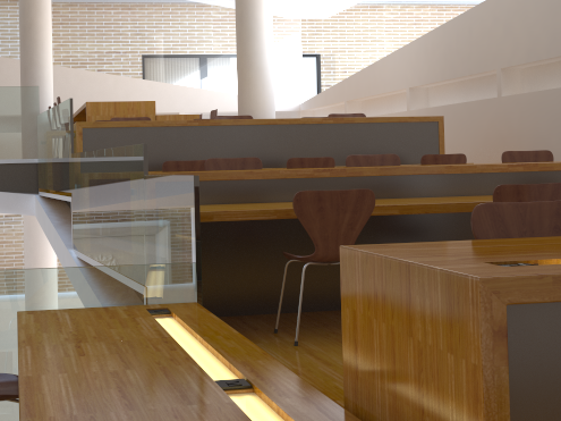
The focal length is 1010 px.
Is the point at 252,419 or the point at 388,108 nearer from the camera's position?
the point at 252,419

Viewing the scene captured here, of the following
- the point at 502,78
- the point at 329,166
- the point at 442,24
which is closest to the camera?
the point at 329,166

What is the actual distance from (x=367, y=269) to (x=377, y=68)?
10.3m

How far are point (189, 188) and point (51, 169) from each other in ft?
17.1

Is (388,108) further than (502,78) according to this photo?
Yes

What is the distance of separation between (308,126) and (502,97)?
6.62 ft

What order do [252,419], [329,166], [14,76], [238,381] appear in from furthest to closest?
[14,76] → [329,166] → [238,381] → [252,419]

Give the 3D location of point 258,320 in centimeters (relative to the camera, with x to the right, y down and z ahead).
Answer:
(-12, 57, 531)

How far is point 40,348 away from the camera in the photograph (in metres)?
3.27

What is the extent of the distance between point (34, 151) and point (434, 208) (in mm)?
6420

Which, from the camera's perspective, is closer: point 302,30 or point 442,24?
point 442,24

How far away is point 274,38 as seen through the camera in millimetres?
15890

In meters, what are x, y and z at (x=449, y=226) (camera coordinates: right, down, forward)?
(0.95, 0.09, 5.78)

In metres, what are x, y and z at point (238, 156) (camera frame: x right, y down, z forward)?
(-0.35, -0.46, 8.39)

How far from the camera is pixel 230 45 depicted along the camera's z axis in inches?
619

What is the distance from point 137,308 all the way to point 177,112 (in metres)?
11.4

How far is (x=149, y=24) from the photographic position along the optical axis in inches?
605

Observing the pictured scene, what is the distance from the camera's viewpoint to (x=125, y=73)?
15.3m

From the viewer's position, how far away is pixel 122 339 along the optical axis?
3425 millimetres

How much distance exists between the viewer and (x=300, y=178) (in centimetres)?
560

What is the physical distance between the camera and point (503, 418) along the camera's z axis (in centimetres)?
179

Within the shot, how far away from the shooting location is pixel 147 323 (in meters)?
3.76

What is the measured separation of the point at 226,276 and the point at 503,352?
12.3ft
